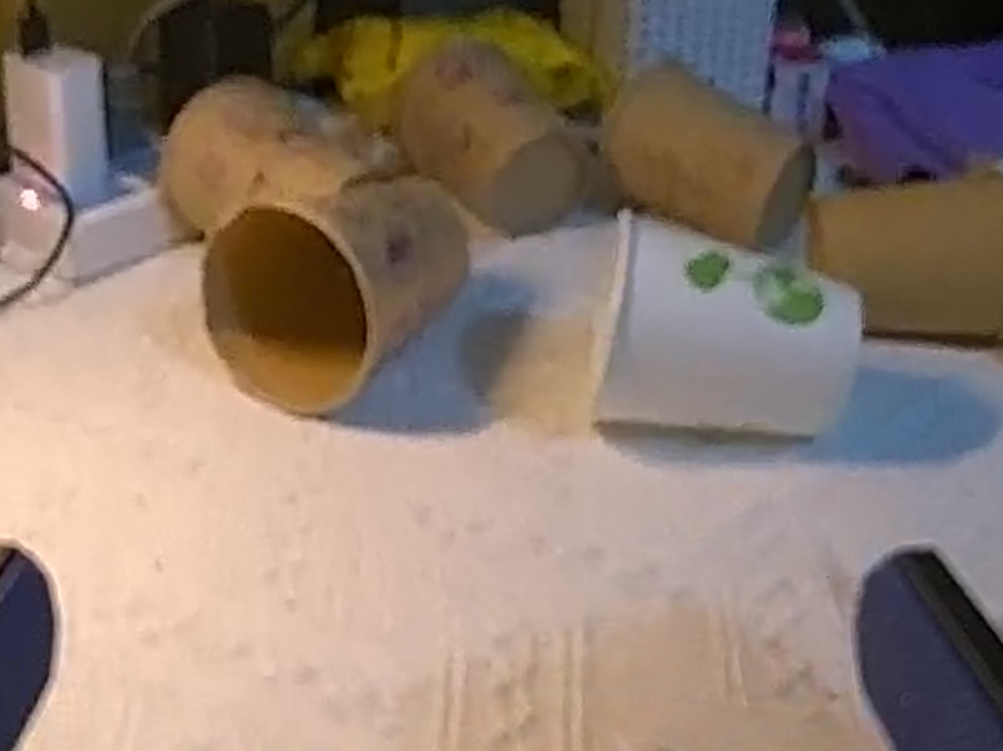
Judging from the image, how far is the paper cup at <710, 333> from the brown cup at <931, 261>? 12.3 cm
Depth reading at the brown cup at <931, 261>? 39.4 cm
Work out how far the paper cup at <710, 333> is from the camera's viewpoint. 33.3 cm
